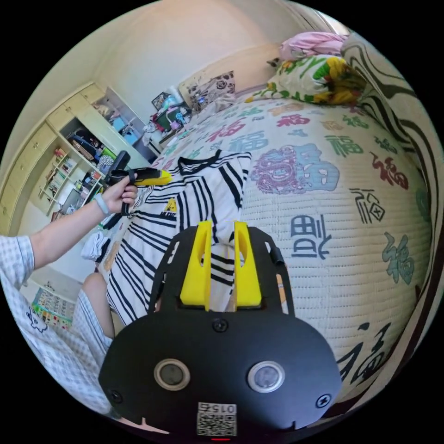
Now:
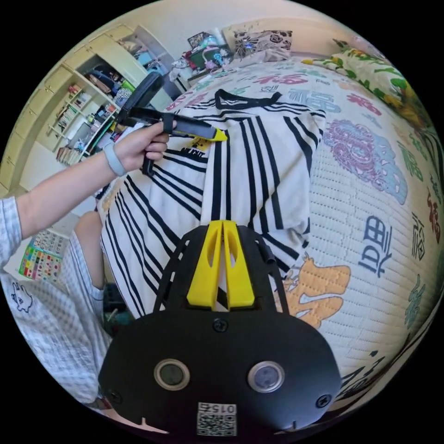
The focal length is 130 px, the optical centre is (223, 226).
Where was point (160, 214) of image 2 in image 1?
[153, 264]
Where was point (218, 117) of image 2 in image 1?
[181, 182]
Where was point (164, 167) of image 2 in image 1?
[150, 228]
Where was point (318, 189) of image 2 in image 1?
[247, 217]
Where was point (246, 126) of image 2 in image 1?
[196, 186]
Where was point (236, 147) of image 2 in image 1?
[192, 204]
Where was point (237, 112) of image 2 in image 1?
[193, 176]
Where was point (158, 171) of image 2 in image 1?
[146, 233]
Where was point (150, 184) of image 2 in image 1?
[141, 244]
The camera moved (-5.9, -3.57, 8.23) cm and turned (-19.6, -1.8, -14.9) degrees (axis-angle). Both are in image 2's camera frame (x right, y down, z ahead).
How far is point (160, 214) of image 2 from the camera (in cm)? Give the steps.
Match in image 1: (153, 264)
Lens distortion: too large to triangulate
Depth ~ 24.1 cm
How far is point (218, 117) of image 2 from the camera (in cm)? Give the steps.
Match in image 1: (181, 182)
Lens distortion: too large to triangulate
Depth ~ 27.5 cm
